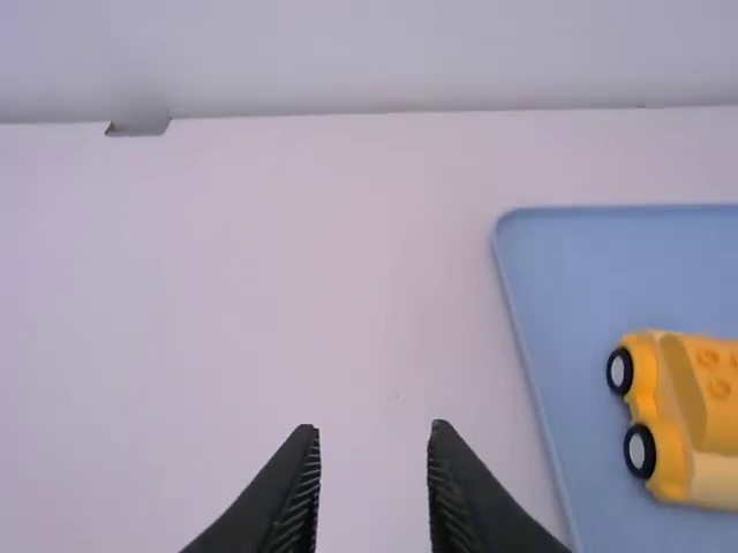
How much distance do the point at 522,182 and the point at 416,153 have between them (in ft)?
0.347

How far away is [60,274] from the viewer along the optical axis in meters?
0.351

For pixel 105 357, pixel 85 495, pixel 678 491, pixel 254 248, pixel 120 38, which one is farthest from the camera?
pixel 120 38

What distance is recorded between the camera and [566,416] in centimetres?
27.0

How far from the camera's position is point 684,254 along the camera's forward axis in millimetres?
354

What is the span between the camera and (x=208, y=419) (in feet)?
0.902

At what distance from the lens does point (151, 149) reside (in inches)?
18.19

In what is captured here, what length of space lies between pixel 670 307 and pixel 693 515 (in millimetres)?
143

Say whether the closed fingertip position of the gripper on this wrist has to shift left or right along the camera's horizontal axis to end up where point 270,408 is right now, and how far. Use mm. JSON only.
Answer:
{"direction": "left", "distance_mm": 63}

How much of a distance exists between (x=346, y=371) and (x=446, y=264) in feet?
0.393

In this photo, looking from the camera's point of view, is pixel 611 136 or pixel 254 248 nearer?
pixel 254 248

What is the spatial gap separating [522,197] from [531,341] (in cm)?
15.5

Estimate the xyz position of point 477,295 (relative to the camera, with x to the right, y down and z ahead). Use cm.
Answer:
(7.9, 1.0, 33.3)

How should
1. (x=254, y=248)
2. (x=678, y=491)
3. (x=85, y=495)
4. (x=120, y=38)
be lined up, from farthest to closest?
1. (x=120, y=38)
2. (x=254, y=248)
3. (x=85, y=495)
4. (x=678, y=491)

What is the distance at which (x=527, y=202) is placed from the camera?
1.310ft

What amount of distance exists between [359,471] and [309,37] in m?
0.411

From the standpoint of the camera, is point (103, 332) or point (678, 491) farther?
point (103, 332)

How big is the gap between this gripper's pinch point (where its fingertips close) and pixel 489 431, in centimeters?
19.5

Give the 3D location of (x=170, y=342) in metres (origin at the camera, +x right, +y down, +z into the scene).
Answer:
(-0.138, 0.042, 0.311)

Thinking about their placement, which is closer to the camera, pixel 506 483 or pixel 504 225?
pixel 506 483

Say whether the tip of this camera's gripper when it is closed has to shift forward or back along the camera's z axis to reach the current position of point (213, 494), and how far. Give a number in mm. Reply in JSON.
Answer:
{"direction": "forward", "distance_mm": 152}

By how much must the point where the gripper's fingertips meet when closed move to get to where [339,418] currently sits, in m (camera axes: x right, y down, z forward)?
(-0.019, 0.048, 0.180)

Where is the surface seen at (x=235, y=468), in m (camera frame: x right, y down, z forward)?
(-0.077, 0.106, 0.256)

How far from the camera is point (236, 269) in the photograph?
0.353 m

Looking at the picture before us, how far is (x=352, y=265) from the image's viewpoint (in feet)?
1.163

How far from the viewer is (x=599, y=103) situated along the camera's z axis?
0.512 meters

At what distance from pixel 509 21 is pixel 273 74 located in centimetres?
24.7
